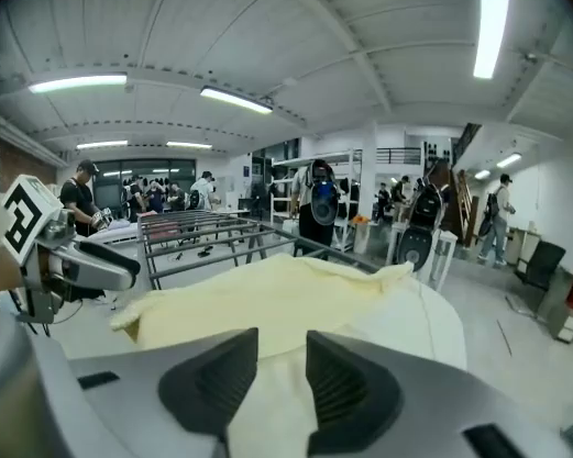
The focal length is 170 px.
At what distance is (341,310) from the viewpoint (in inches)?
10.31

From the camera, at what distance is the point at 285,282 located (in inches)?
12.03

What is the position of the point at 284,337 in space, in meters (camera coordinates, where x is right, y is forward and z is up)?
(-0.003, 0.208, -0.156)

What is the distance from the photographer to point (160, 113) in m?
2.615

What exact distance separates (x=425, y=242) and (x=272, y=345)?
1.763 metres

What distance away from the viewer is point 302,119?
3545mm

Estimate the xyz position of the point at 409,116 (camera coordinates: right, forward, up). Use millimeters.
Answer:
(2103, 2242, 2003)

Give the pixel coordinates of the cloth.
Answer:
(284, 286)

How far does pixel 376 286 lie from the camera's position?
0.996 feet

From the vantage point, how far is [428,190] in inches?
51.62

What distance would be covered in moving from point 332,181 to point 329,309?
1.744 m

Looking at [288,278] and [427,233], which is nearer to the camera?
[288,278]

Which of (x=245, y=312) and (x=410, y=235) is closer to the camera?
(x=245, y=312)

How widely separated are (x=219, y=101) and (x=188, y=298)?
3.654 metres

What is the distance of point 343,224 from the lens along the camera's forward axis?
9.382ft

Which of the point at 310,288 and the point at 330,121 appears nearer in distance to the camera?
the point at 310,288

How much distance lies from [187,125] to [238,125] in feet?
4.101

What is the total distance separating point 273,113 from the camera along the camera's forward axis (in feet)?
9.862
